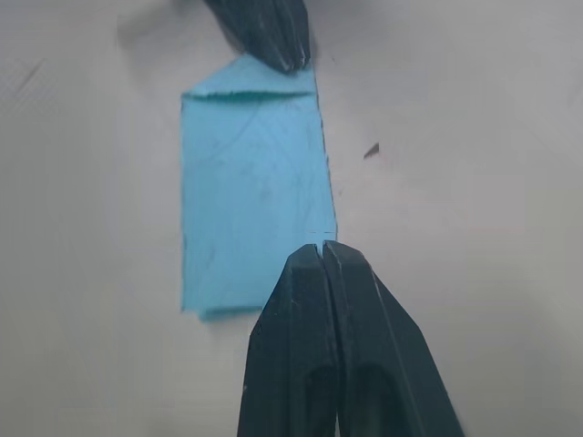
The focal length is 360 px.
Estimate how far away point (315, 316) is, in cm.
6.6
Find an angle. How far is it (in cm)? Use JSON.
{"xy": [250, 210], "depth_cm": 12.0}
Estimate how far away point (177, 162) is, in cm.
13.4
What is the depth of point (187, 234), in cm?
12.0
